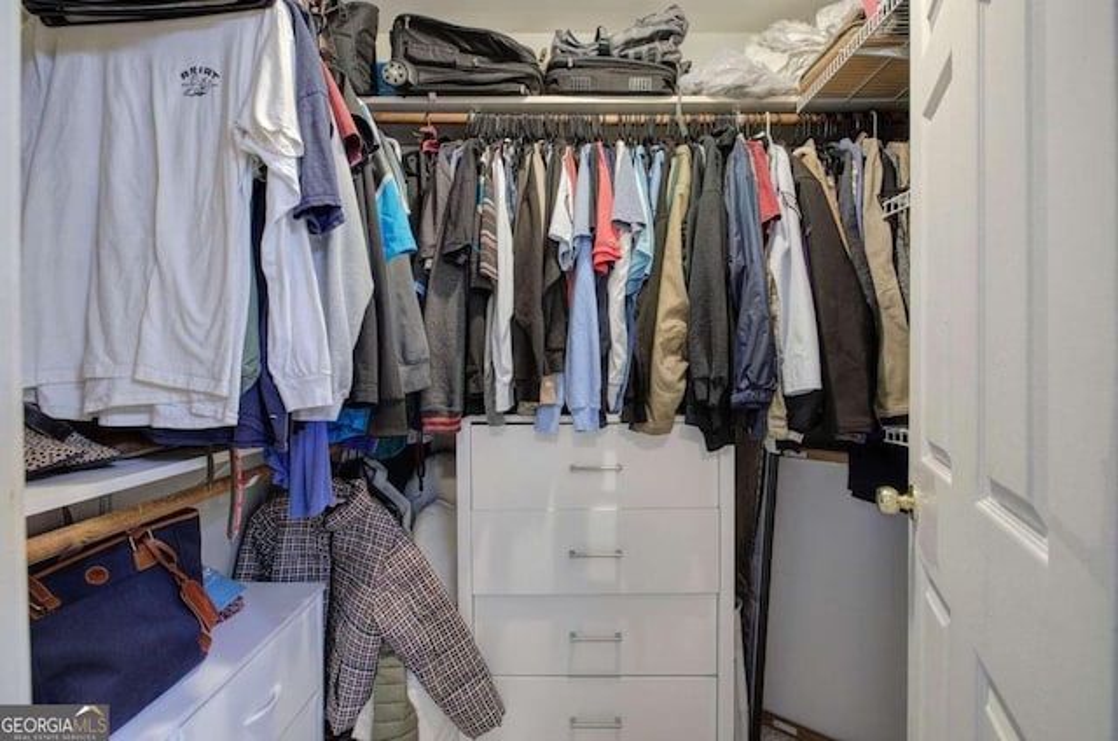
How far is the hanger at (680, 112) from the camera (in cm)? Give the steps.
Edges: (675, 90), (684, 143)
Actual size ≈ 15.2 cm
Apparent size = √((684 − 675)² + (143 − 90)²) = 54 px
Focal length ≈ 530 px
Distance from the camera = focal length × actual size / apparent size = 530 × 15.2 / 54 = 149.2 cm
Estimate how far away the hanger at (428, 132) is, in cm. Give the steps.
Edges: (429, 112), (430, 152)
Actual size ≈ 10.8 cm
Apparent size = √((430 − 429)² + (152 − 112)²) = 40 px
Distance from the camera = focal length × actual size / apparent size = 530 × 10.8 / 40 = 143.1 cm
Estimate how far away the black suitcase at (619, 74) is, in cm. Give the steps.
Edges: (544, 76), (677, 76)
Actual size ≈ 37.6 cm
Apparent size = 677 − 544 = 133 px
Distance from the camera = focal length × actual size / apparent size = 530 × 37.6 / 133 = 149.8 cm
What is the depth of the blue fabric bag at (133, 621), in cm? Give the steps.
Edges: (111, 536), (111, 734)
Actual size ≈ 30.2 cm
Apparent size = 734 − 536 = 198 px
Distance from the camera = focal length × actual size / apparent size = 530 × 30.2 / 198 = 80.8 cm
